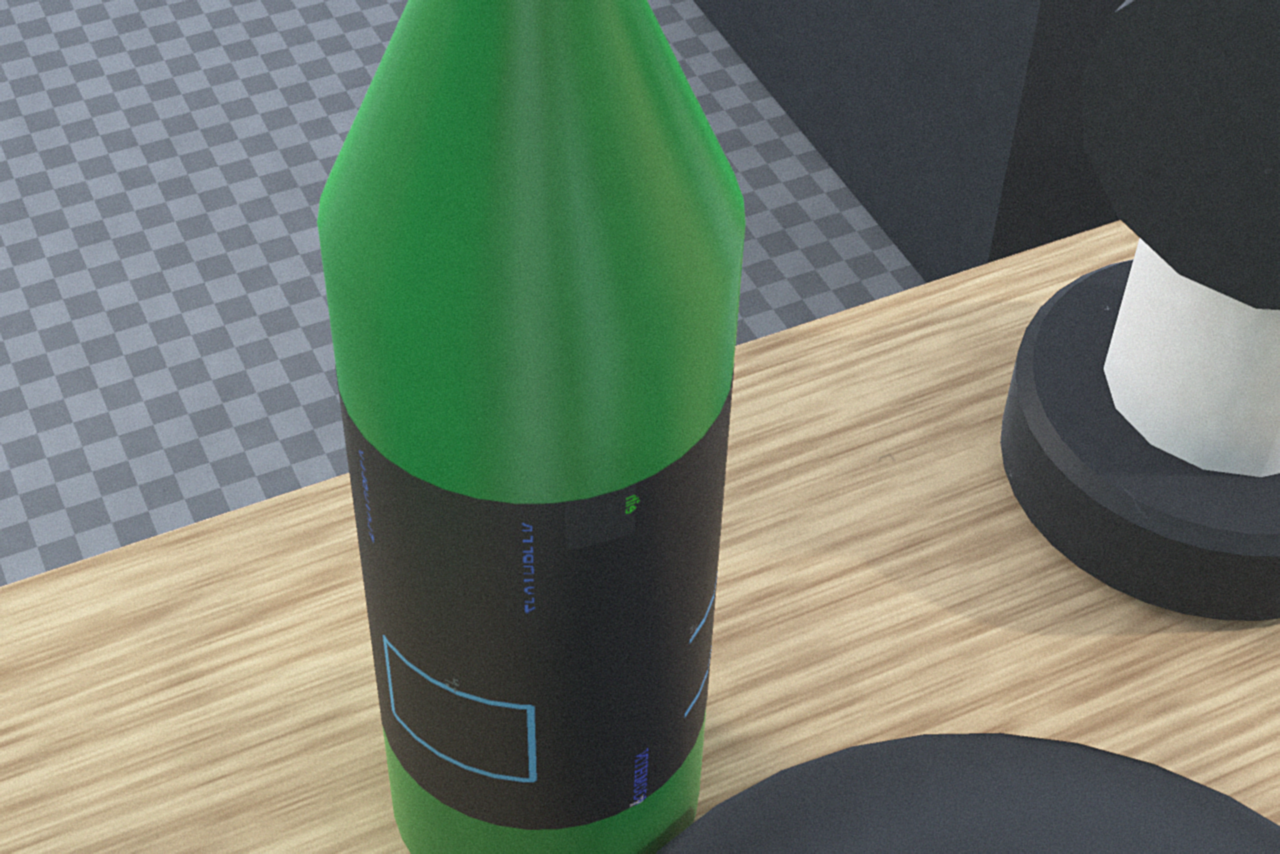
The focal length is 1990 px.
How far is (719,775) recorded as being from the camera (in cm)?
49.3

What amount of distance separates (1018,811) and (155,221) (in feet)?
4.039

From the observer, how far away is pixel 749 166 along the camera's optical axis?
5.375 feet

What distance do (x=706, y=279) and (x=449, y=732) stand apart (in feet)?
0.422

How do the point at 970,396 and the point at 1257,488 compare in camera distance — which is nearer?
the point at 1257,488

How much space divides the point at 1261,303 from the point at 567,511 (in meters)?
0.190

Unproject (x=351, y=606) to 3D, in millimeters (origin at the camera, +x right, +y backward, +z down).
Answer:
(-76, -526, 47)

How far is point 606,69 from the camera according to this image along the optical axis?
31.3cm

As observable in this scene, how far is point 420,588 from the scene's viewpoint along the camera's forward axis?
0.383 m

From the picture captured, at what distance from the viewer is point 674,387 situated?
13.67 inches

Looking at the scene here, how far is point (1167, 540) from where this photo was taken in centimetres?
50.8

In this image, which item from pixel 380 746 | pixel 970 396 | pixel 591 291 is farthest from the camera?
pixel 970 396

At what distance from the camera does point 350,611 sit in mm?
525

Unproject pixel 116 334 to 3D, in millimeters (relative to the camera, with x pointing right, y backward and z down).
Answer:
(-392, -1490, -69)

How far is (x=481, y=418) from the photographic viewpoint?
33.9 cm

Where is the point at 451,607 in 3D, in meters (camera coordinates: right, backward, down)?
(-0.036, -0.382, 0.035)

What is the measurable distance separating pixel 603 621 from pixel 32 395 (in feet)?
3.768

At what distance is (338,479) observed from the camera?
556 mm

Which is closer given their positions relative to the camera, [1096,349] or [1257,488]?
[1257,488]

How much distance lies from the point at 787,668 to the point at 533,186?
23.0cm

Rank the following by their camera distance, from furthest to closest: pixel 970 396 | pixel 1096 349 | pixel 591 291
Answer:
pixel 970 396, pixel 1096 349, pixel 591 291

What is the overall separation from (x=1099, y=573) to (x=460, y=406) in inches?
9.82

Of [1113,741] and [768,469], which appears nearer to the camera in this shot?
[1113,741]
